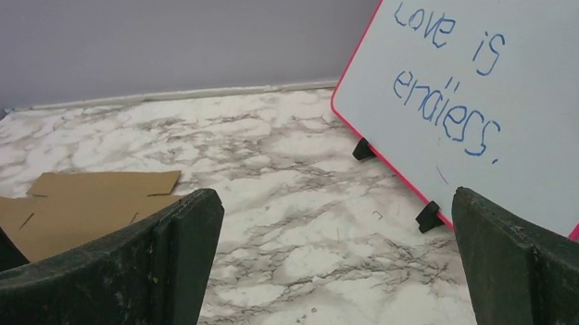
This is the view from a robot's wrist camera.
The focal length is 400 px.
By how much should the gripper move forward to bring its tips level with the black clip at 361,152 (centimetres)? 28.1
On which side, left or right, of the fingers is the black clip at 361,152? right
